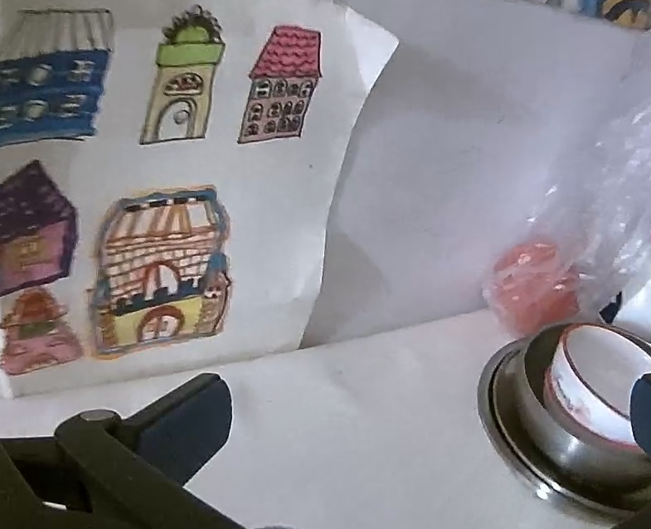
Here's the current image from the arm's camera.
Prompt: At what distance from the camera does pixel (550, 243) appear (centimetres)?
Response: 41.0 cm

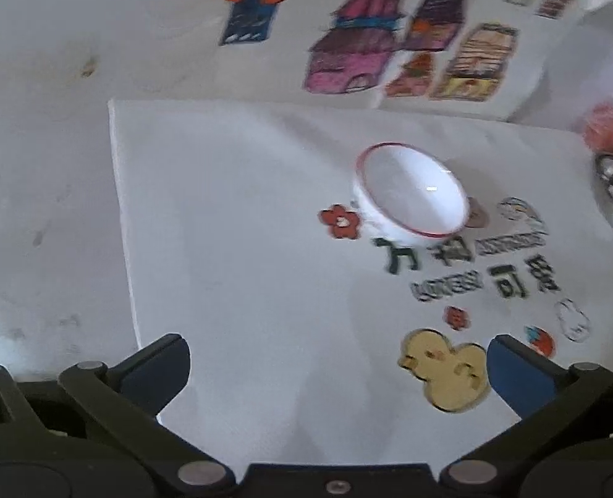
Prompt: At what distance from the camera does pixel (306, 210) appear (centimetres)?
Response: 33.1 cm

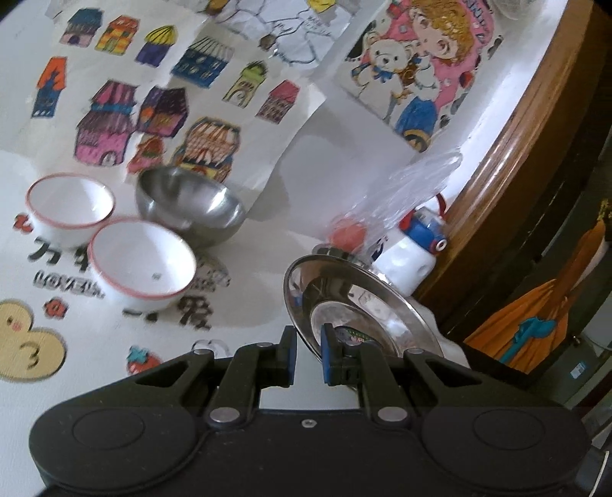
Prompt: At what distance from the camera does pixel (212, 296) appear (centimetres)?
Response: 25.4 cm

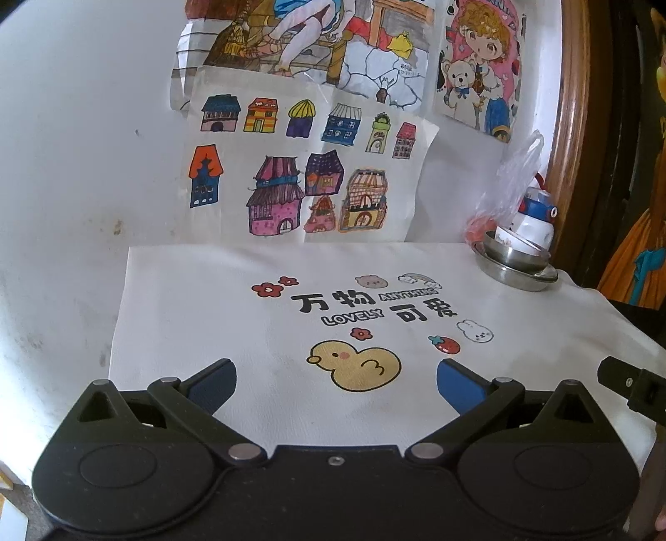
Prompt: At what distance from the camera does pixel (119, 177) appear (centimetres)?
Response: 29.8 cm

